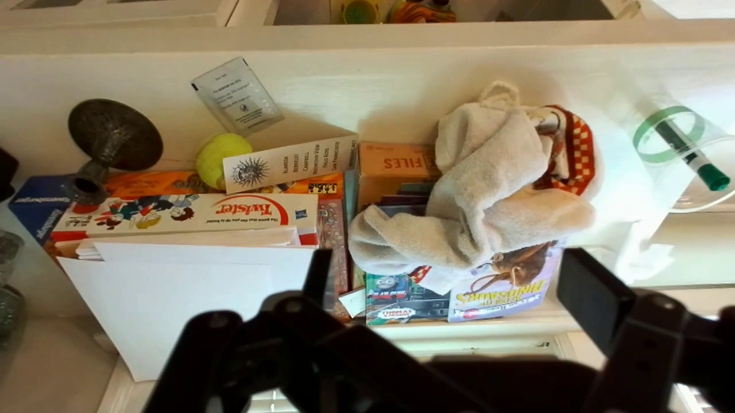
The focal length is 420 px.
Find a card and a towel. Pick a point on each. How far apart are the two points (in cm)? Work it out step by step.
Card: pixel (310, 159), depth ≈ 46.4 cm
Towel: pixel (496, 214), depth ≈ 42.4 cm
Difference across the image ≈ 20.2 cm
Depth difference = 46.4 - 42.4 = 4.0 cm
Straight-line distance = √(difference across the image² + depth difference²) = √(20.2² + 4.0²) = 20.6 cm
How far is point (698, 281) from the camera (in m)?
0.750
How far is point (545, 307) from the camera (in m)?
0.682
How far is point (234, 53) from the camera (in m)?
0.398
